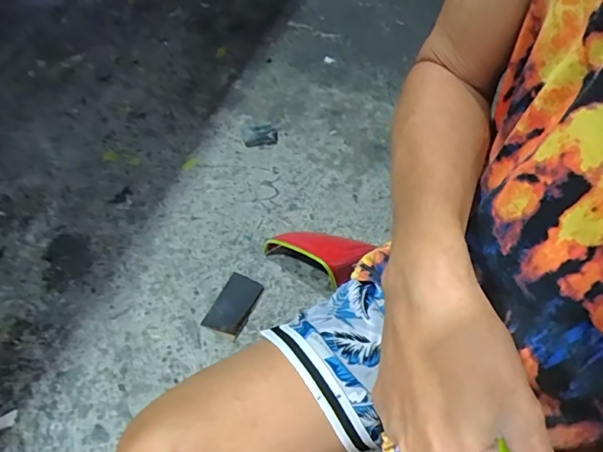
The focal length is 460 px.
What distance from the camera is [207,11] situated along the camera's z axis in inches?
52.44

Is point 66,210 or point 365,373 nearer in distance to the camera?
point 365,373

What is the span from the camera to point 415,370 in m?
0.222

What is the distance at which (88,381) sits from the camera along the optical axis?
2.588ft

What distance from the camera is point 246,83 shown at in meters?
1.181

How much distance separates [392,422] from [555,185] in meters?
0.151

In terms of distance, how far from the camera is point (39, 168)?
1.046 meters

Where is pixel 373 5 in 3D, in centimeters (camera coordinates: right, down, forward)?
(20.5, -62.6, 131.5)

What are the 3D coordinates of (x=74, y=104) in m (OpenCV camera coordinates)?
(-0.596, -0.320, 1.214)

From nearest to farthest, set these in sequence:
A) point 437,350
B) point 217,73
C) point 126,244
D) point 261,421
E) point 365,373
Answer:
point 437,350, point 261,421, point 365,373, point 126,244, point 217,73

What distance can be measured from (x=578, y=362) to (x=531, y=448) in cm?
8.7

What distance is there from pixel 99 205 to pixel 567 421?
93.6 cm

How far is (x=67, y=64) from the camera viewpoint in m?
1.267

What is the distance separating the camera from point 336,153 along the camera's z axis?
3.434 ft

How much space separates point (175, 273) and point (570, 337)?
0.738 m

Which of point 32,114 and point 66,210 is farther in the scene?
point 32,114

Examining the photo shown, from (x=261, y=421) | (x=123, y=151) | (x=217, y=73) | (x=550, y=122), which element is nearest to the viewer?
(x=550, y=122)

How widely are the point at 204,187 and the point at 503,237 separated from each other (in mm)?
806

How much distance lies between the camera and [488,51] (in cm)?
30.5

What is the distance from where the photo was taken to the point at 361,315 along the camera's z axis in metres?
0.437

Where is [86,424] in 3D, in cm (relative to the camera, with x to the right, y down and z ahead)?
(-35.0, 32.2, 75.3)

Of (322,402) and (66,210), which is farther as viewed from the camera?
(66,210)

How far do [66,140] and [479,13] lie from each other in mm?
1075
